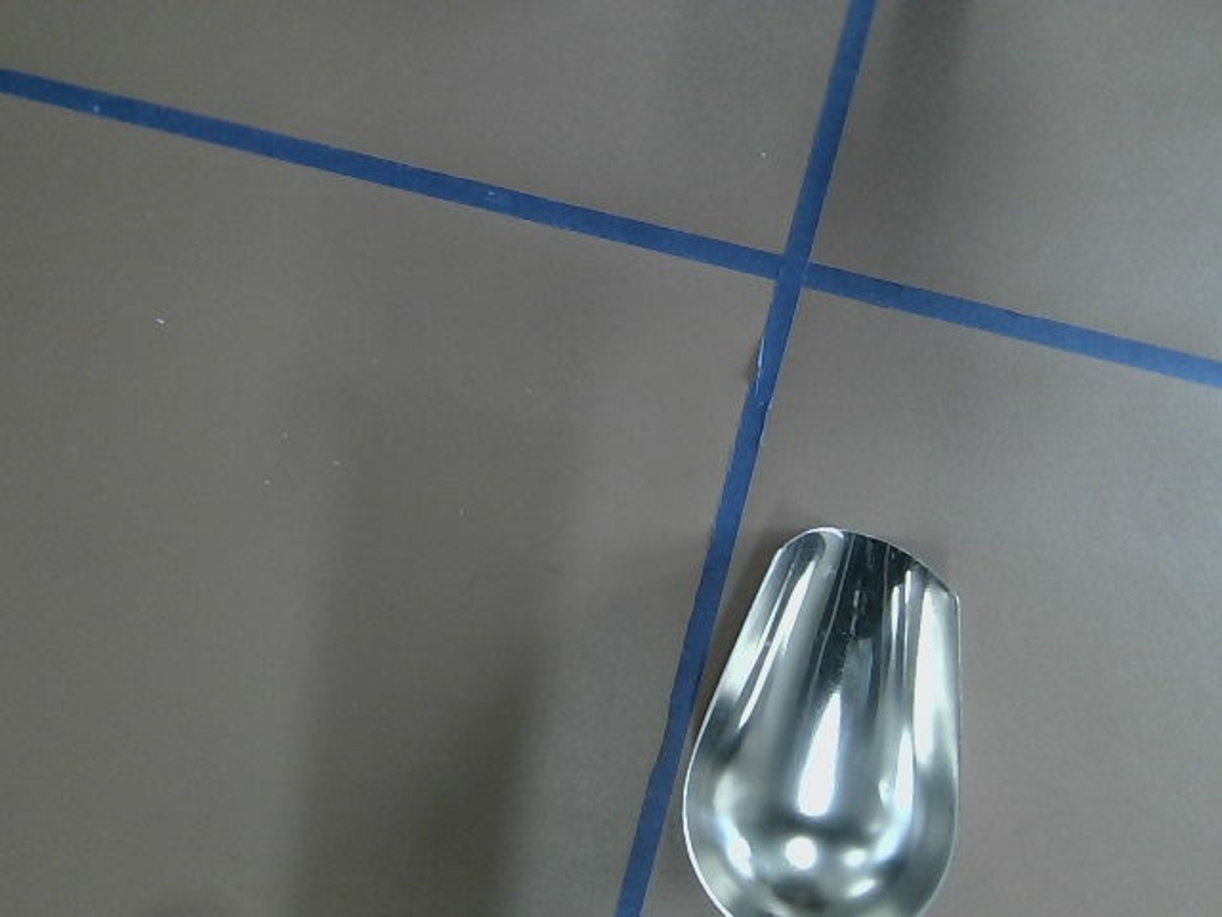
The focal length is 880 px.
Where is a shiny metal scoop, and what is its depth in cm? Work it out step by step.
Position in the image: (821, 791)
Edges: (704, 721), (956, 726)
Span in the image = sqrt((956 - 704)^2 + (726 - 721)^2) = 252 px
Actual span ≈ 9.3 cm
Distance from the camera = focal length * actual span / span in the image = 880 * 9.3 / 252 = 32.5 cm
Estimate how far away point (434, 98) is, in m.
0.35
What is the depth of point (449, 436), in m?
0.35
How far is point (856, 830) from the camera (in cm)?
32.6
